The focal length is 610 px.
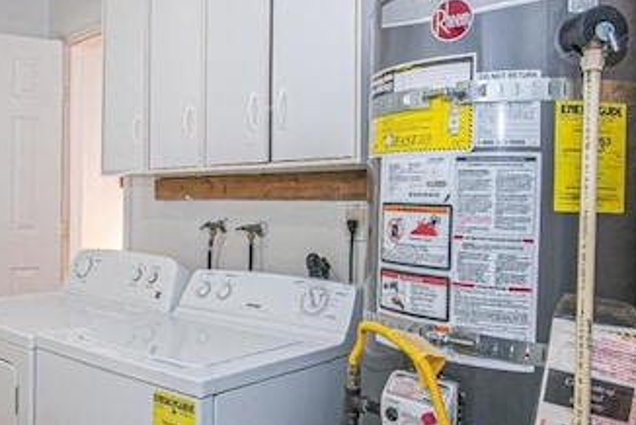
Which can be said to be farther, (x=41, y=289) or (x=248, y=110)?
(x=41, y=289)

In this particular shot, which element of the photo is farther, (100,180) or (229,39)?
(100,180)

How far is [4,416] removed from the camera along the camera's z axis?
1.74 meters

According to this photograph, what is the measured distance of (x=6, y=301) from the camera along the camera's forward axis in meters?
2.20

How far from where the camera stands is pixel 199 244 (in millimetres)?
2519

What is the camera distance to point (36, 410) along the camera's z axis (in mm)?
1645

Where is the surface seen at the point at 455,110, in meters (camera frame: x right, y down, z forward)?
(0.23, -0.18, 1.09)

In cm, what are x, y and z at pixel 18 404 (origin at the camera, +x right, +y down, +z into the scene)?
(-88, 56, 168)

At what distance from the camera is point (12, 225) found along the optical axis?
3.19 m

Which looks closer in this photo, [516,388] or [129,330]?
[516,388]

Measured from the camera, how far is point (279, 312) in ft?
5.99

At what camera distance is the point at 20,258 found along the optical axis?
3219 mm

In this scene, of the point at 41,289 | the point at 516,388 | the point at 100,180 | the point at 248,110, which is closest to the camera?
the point at 516,388

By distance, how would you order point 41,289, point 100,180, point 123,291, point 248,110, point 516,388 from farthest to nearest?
point 100,180, point 41,289, point 123,291, point 248,110, point 516,388

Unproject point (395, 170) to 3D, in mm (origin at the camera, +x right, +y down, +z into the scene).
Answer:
(140, -79, 1172)

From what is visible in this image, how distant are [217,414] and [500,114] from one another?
83 cm

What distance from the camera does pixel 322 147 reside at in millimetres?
1717

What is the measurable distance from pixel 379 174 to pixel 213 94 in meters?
0.95

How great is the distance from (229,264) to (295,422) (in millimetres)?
975

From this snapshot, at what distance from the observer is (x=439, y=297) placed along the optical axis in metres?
1.10

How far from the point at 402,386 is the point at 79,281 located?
1738 mm

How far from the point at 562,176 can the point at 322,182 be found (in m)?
1.12

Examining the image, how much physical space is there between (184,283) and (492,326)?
134 cm
